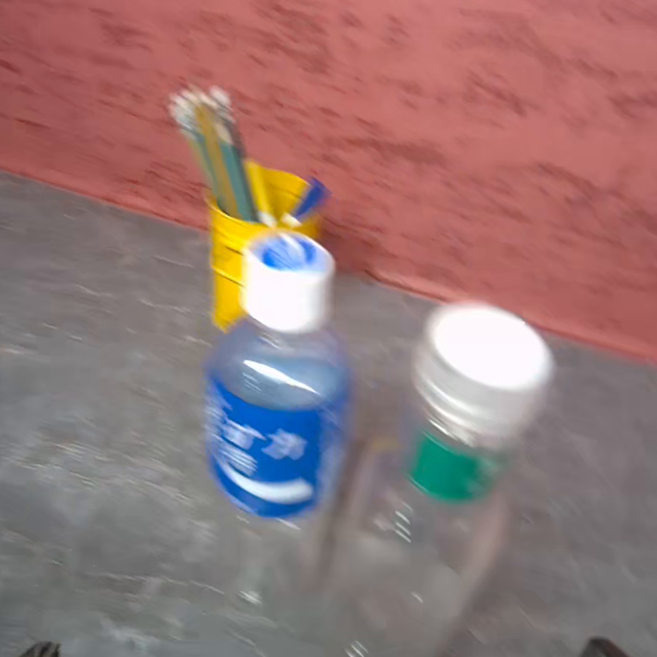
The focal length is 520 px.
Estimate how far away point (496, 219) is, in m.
0.518
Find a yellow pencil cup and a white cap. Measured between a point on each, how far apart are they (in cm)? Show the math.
Yellow pencil cup: at (233, 233), depth ≈ 40.3 cm
White cap: at (289, 264), depth ≈ 18.4 cm
Difference across the image ≈ 8.6 cm
Depth difference = 40.3 − 18.4 = 21.9 cm
Straight-line distance = √(difference across the image² + depth difference²) = √(8.6² + 21.9²) = 23.5 cm
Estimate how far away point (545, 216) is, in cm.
50.1
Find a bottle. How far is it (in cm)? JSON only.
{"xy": [424, 510], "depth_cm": 20.2}
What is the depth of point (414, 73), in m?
0.467
